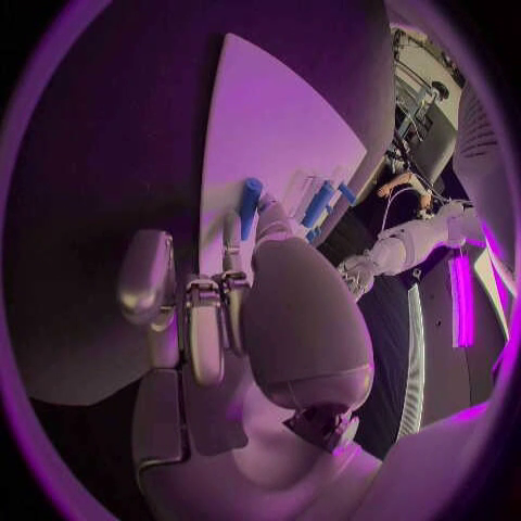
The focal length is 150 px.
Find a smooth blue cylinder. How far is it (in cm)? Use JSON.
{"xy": [320, 200], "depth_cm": 17.9}
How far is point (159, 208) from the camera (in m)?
0.084
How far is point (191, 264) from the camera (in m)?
0.144
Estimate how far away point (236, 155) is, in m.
0.092
